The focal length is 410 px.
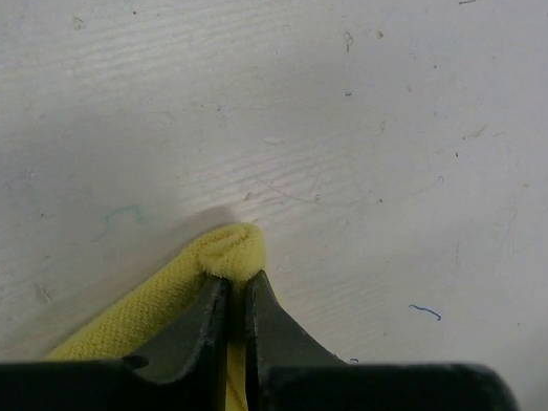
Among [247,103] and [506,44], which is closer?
[247,103]

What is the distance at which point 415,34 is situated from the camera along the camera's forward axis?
0.17 meters

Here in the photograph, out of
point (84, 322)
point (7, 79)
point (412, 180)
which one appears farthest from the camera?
point (412, 180)

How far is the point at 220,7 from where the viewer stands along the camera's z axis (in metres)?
0.14

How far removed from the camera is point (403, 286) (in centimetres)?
19.6

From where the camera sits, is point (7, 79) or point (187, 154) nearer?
point (7, 79)

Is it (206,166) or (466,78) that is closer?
(206,166)

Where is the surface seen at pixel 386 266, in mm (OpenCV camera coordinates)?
(52, 28, 189)

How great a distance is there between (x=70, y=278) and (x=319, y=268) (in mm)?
96

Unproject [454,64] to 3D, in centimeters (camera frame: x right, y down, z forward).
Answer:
(8.0, -6.2, 18.2)

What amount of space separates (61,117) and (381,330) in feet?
0.53

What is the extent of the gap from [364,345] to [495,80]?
0.457 ft

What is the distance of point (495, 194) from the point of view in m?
0.21

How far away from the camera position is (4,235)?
126 millimetres

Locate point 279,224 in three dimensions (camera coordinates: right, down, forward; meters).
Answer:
(0.002, 0.008, 0.163)

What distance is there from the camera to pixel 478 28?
18.4 centimetres

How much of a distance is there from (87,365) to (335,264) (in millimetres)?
151

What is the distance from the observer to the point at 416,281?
0.650ft

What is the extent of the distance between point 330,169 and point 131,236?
0.267 feet

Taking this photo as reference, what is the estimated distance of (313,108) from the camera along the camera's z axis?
16.0 cm

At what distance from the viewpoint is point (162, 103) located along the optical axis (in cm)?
13.8

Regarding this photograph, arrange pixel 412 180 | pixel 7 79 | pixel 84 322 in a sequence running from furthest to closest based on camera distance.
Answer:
pixel 412 180 → pixel 84 322 → pixel 7 79

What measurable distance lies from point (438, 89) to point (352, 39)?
0.160 feet
